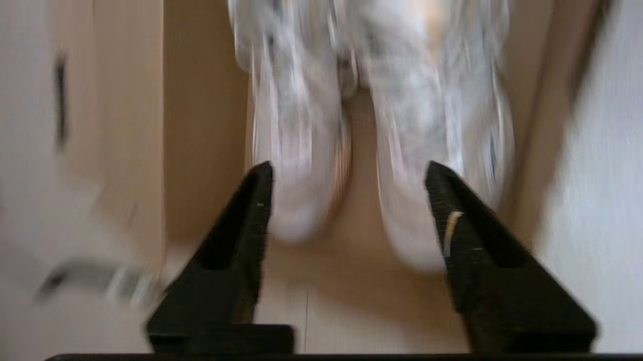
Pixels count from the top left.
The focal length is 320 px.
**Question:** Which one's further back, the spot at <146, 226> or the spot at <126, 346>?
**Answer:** The spot at <126, 346>

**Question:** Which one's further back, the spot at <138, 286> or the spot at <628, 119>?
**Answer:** The spot at <138, 286>

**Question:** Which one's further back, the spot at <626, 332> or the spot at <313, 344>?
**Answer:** The spot at <313, 344>

